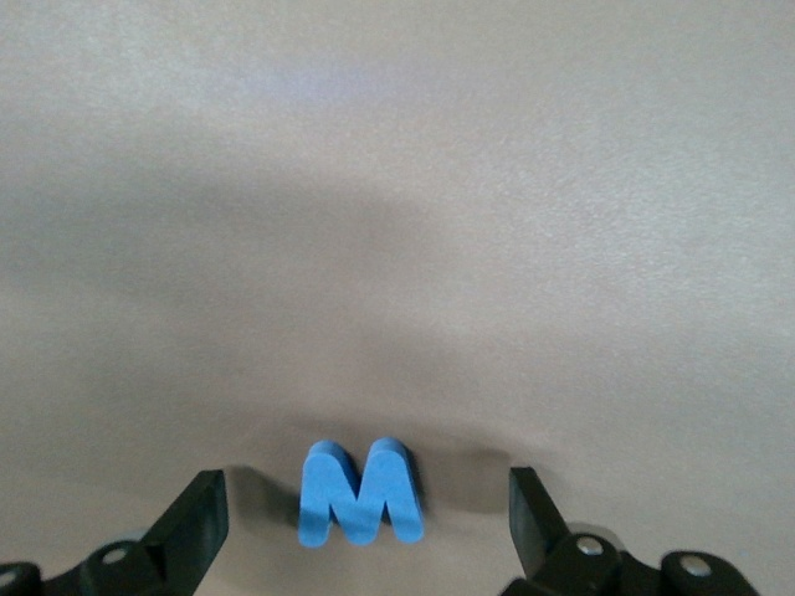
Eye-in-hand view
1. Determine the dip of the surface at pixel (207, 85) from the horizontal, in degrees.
0
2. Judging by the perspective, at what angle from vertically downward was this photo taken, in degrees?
9
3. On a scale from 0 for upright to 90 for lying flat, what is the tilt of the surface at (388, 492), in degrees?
88
